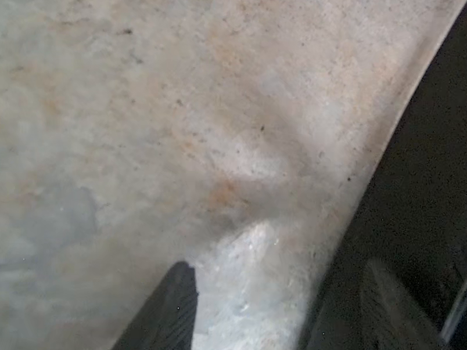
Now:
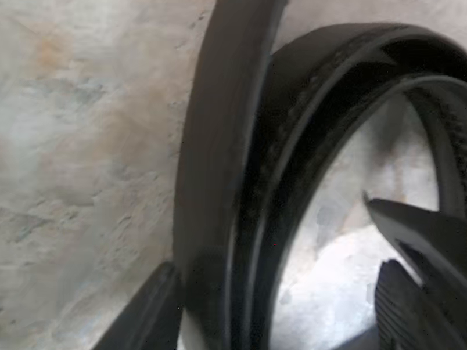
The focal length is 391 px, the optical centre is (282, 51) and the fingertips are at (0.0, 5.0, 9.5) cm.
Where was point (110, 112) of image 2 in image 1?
[249, 251]
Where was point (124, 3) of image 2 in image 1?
[295, 156]
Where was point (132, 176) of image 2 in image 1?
[246, 313]
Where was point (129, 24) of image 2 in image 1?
[292, 175]
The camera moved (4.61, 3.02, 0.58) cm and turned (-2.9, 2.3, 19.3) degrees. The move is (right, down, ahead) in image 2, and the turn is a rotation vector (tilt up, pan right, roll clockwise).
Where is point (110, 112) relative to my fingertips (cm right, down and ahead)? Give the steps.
Same point in image 1: (249, 251)
Lens distortion: small
Corrected for the turn = (249, 251) rotated by (2.9, -2.3, -19.3) degrees = (298, 229)
Disparity in x = 298 − 110 = 188 px
Pixels from centre = 298 − 282 = 16 px
Depth = (focal length × move right − pixels from centre × move ahead) / disparity = (391 × 4.61 − 16 × 0.58) / 188 = (1802.51 − 9.28) / 188 = 1793.23 / 188 = 9.5 cm
Right of the camera = (x − centre x) × depth / focal length = (110 − 282) × 9.5 / 391 = -4.2 cm
Down from the camera = (y − centre y) × depth / focal length = (112 − 51) × 9.5 / 391 = 1.5 cm
Offset = (right, down, depth) − fingertips = (-4.2, 1.5, 9.5) − (0.0, 5.0, 9.5) = (-4.2, -3.5, 0.0) cm
Between the fingers? no
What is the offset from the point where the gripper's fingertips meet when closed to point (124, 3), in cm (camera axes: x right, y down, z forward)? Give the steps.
Same point in image 1: (295, 156)
Lens distortion: small
Corrected for the turn = (295, 156) rotated by (2.9, -2.3, -19.3) degrees = (310, 128)
Disparity in x = 310 − 124 = 186 px
Pixels from centre = 310 − 282 = 28 px
Depth = (focal length × move right − pixels from centre × move ahead) / disparity = (391 × 4.61 − 28 × 0.58) / 186 = (1802.51 − 16.24) / 186 = 1786.27 / 186 = 9.6 cm
Right of the camera = (x − centre x) × depth / focal length = (124 − 282) × 9.6 / 391 = -3.9 cm
Down from the camera = (y − centre y) × depth / focal length = (3 − 51) × 9.6 / 391 = -1.2 cm
Offset = (right, down, depth) − fingertips = (-3.9, -1.2, 9.6) − (0.0, 5.0, 9.5) = (-3.9, -6.2, 0.1) cm
Between the fingers? no
